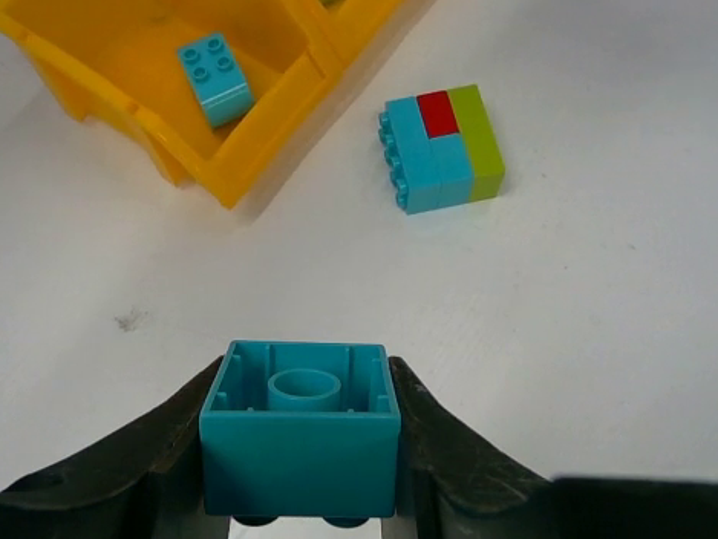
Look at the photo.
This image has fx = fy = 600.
real distance the spot at [418, 437] to the teal lego located at [299, 427] - 2.0 centimeters
distance from camera to the spot at [230, 187] - 34.8 centimeters
more distant of the spot at [541, 343] / the spot at [202, 470] - The spot at [541, 343]
the teal lego located at [299, 427] distance to camera - 9.9 centimeters
camera-to-spot at [182, 457] distance - 8.7 centimeters
